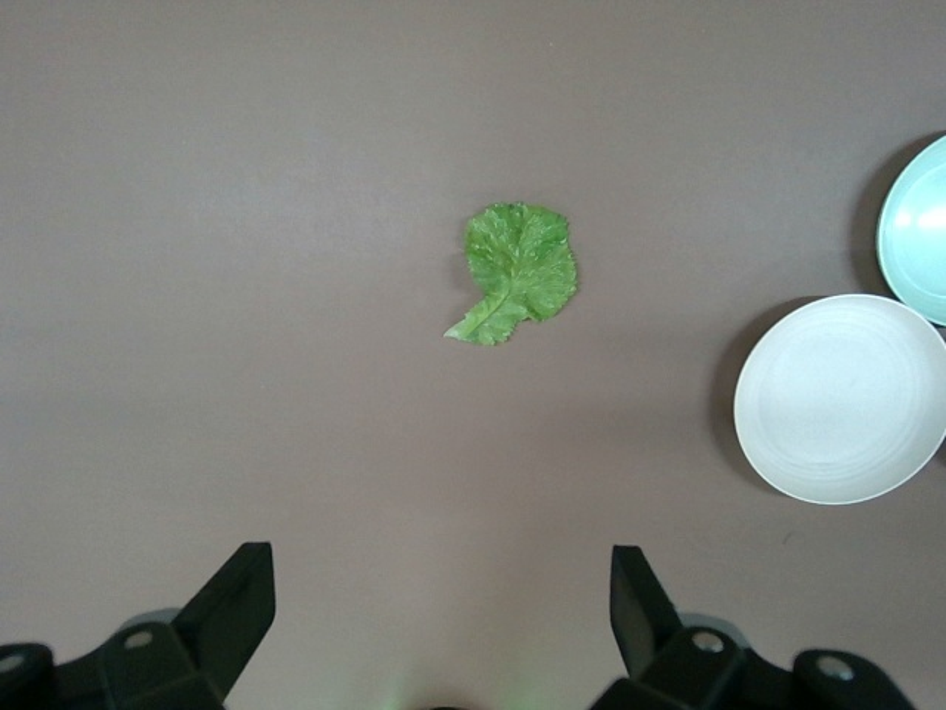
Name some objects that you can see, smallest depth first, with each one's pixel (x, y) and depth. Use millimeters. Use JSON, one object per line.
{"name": "white plate", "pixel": [912, 219], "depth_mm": 575}
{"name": "green lettuce leaf", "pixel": [521, 258], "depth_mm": 598}
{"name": "white plate", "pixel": [843, 400], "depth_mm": 608}

